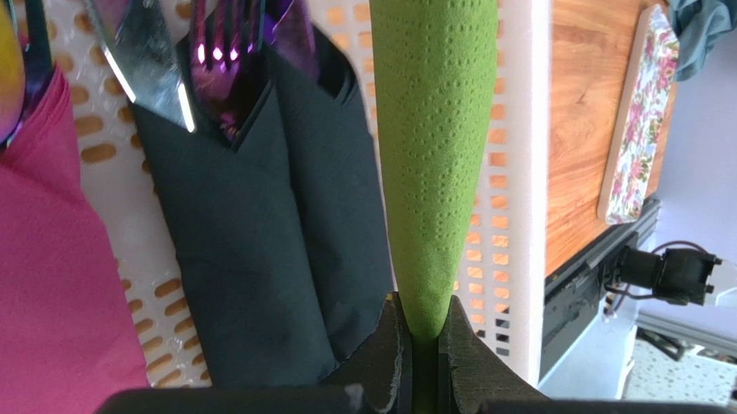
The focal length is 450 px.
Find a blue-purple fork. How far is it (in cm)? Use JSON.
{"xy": [228, 70], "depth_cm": 16.8}
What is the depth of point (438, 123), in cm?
7.5
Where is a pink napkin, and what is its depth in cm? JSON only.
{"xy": [63, 352], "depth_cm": 13.9}
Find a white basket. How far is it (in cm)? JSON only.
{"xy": [501, 270], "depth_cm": 22.5}
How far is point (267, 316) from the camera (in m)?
0.20
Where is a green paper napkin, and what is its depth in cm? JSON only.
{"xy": [434, 35], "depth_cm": 6.6}
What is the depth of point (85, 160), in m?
0.15
